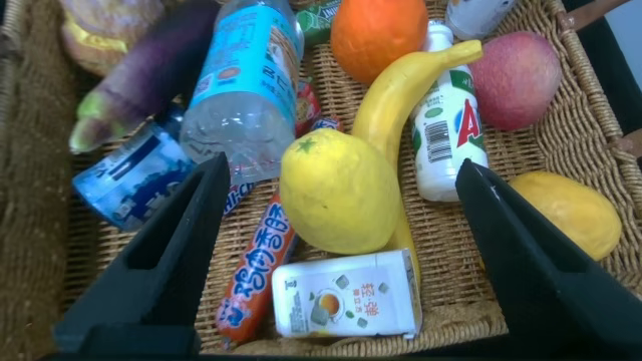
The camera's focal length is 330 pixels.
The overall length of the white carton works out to 8.1 centimetres.
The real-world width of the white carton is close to 4.0 centimetres.
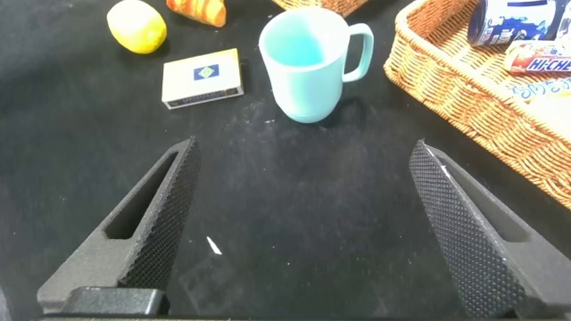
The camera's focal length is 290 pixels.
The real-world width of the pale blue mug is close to 9.0 centimetres.
